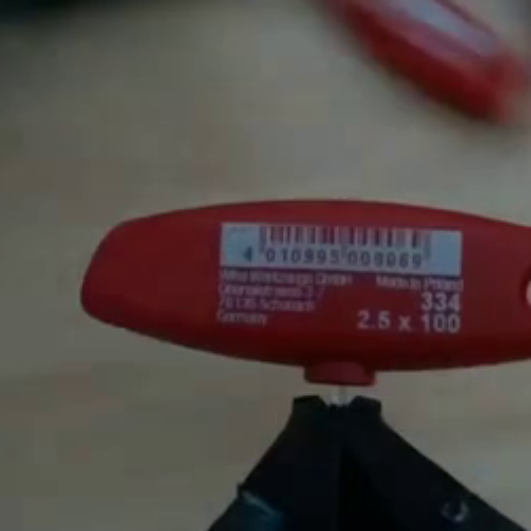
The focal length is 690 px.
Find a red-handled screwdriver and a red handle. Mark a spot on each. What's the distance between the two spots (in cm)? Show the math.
Red-handled screwdriver: at (417, 30), depth: about 20.0 cm
Red handle: at (352, 290), depth: about 9.5 cm
Difference across the image: about 8.5 cm
Depth difference = 20.0 - 9.5 = 10.5 cm
Straight-line distance = sqrt(difference across the image^2 + depth difference^2) = sqrt(8.5^2 + 10.5^2) = 13.5 cm
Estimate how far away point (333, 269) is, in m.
0.095
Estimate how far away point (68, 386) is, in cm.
19.0
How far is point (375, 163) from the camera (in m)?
0.200
